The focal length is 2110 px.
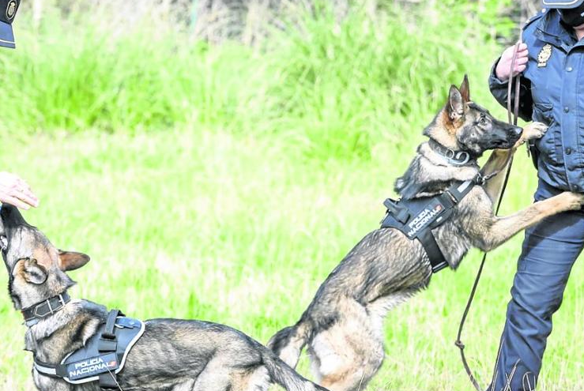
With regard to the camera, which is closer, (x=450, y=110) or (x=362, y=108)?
(x=450, y=110)

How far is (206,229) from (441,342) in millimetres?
4629

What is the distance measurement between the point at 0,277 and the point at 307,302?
2.44 m

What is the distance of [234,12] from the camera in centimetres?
2826

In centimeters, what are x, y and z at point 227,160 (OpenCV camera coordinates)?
(-64, -35, 2121)

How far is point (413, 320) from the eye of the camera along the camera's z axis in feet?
44.9

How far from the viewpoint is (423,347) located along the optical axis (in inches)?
509

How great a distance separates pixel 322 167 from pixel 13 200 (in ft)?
41.5

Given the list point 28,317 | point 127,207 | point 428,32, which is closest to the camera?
point 28,317

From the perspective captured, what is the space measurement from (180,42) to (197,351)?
16.6m

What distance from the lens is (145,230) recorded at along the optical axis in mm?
17355

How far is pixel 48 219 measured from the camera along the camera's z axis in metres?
18.0

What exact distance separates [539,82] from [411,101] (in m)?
11.8

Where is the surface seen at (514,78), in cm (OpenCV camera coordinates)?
(109, -57, 1037)

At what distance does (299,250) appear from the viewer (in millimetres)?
16363

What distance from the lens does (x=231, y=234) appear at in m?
17.0

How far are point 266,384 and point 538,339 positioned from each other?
165cm

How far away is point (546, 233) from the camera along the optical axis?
401 inches

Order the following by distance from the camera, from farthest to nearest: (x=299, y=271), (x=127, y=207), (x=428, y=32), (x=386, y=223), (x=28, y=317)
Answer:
(x=428, y=32)
(x=127, y=207)
(x=299, y=271)
(x=386, y=223)
(x=28, y=317)

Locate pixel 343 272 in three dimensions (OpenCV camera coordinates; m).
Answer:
(0.27, 0.40, 11.01)

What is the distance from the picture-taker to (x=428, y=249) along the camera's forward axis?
1087 cm

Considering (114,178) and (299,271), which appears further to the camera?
(114,178)
